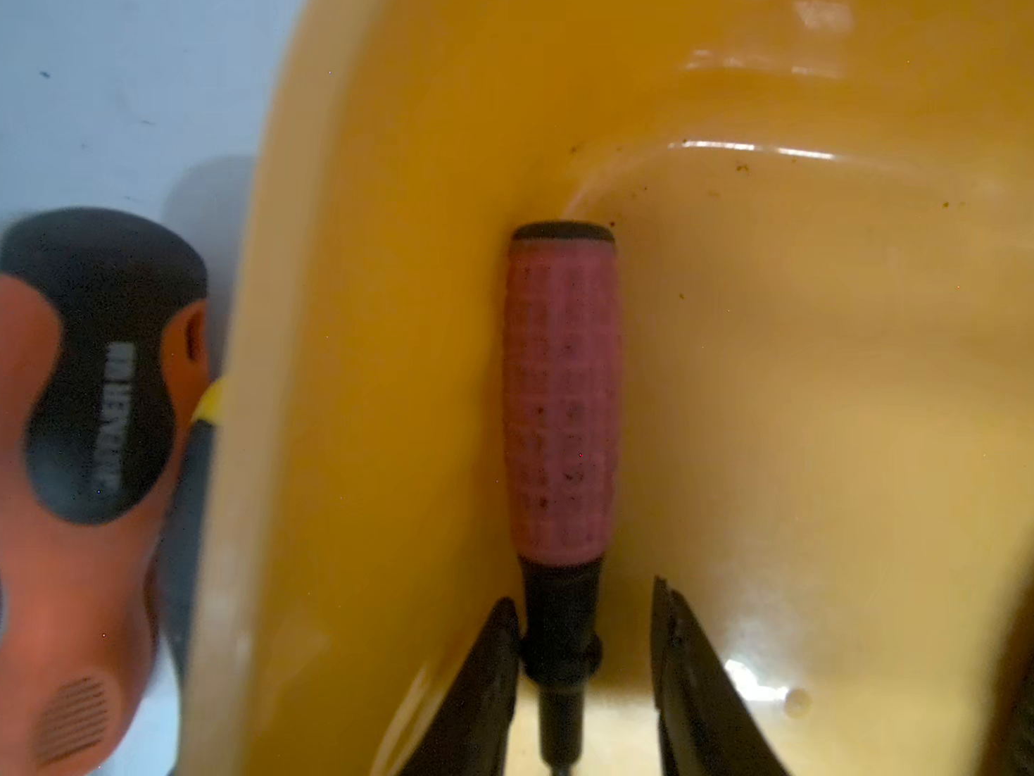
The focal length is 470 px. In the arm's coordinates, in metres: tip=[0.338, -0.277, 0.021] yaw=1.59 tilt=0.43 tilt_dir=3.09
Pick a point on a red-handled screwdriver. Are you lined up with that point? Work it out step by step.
Red-handled screwdriver: at (562, 310)
Going straight down, the gripper lands at: (585, 613)
Error right in the image ≈ -0.004 m
Error up in the image ≈ 0.056 m
Image right, in the arm's axes = (cos(yaw), sin(yaw)) = (cos(1.59), sin(1.59)) = (-0.019, 1.000)
Image up, in the arm's axes = (-sin(yaw), cos(yaw)) = (-1.000, -0.019)
Move = error right * image right + error up * image up = -0.004 * (-0.019, 1.000) + 0.056 * (-1.000, -0.019) = (-0.056, -0.005) m
New position = tip + move = (0.338, -0.277) + (-0.056, -0.005) = (0.282, -0.282) m
Distance to move = sqrt((-0.056)^2 + (-0.005)^2) = 0.056 m
Lined up (within 0.02 m)? 0.056 >= 0.02, so no
